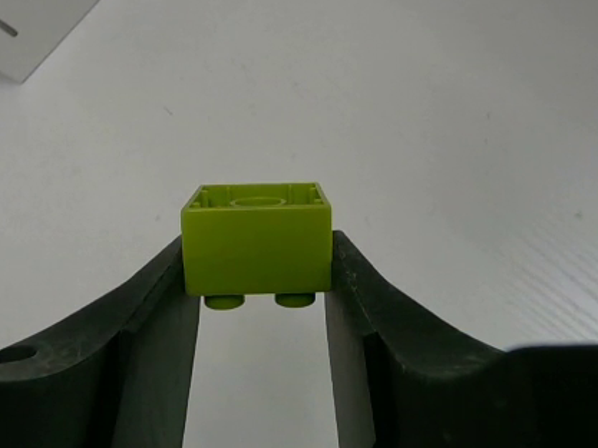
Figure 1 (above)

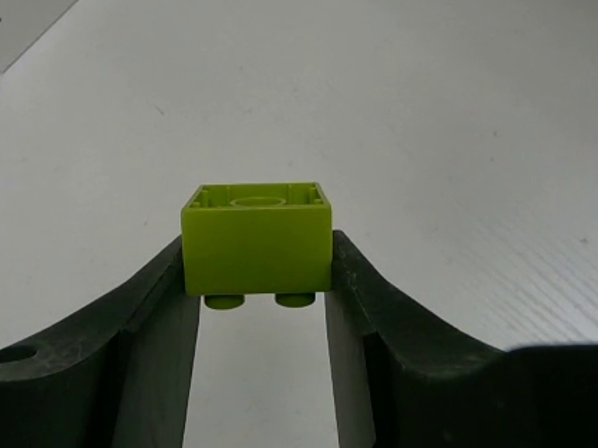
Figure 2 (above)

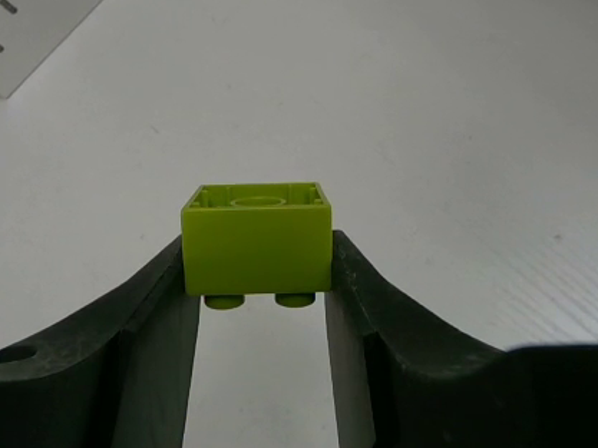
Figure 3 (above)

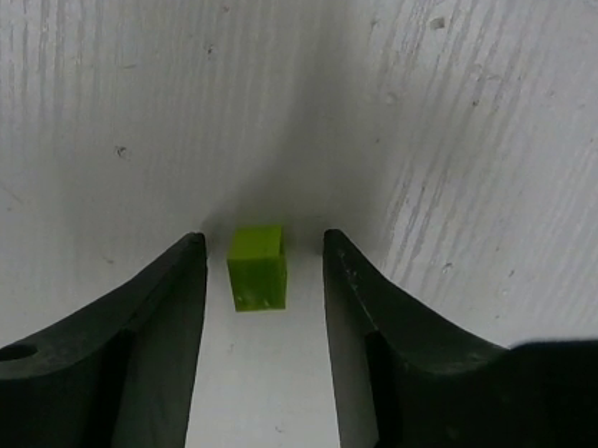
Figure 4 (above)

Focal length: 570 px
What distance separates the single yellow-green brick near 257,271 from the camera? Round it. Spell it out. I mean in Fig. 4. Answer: five inches
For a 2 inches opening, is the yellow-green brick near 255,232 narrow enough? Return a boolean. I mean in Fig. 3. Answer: true
